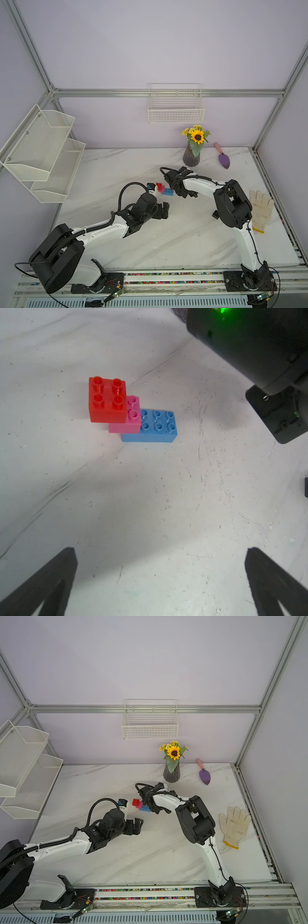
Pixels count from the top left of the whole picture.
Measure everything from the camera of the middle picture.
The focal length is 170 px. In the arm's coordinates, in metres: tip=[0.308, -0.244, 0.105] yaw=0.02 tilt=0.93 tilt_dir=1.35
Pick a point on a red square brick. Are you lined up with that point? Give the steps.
Red square brick: pixel (108, 400)
Spot straight below the gripper: (137, 551)
Gap right in the picture: about -0.043 m
Gap up in the picture: about 0.113 m
Picture right, in the arm's axes = (cos(yaw), sin(yaw)) = (cos(0.02), sin(0.02)) = (1.000, 0.020)
Picture up, in the arm's axes = (-sin(yaw), cos(yaw)) = (-0.020, 1.000)
Move = gap right * picture right + gap up * picture up = -0.043 * (1.000, 0.020) + 0.113 * (-0.020, 1.000) = (-0.045, 0.112) m
Target = tip + move = (0.308, -0.244) + (-0.045, 0.112) = (0.263, -0.132) m
Distance to move = sqrt((-0.045)^2 + 0.112^2) = 0.121 m
Lined up (within 0.02 m)? 0.121 >= 0.02, so no
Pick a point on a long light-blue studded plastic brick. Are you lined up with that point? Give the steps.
Long light-blue studded plastic brick: pixel (155, 425)
Spot straight below the gripper: (137, 551)
Gap right in the picture: about 0.008 m
Gap up in the picture: about 0.122 m
Picture right, in the arm's axes = (cos(yaw), sin(yaw)) = (cos(0.02), sin(0.02)) = (1.000, 0.020)
Picture up, in the arm's axes = (-sin(yaw), cos(yaw)) = (-0.020, 1.000)
Move = gap right * picture right + gap up * picture up = 0.008 * (1.000, 0.020) + 0.122 * (-0.020, 1.000) = (0.006, 0.122) m
Target = tip + move = (0.308, -0.244) + (0.006, 0.122) = (0.314, -0.122) m
Distance to move = sqrt(0.006^2 + 0.122^2) = 0.122 m
Lined up (within 0.02 m)? 0.122 >= 0.02, so no
